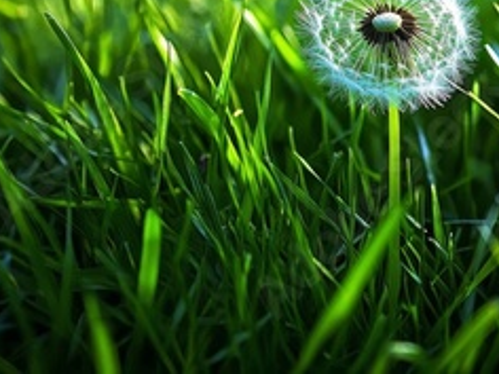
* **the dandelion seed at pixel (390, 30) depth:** 16 inches
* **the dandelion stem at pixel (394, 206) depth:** 15 inches
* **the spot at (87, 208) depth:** 16 inches
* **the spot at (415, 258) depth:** 16 inches
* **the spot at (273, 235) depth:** 15 inches
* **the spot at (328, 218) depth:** 16 inches
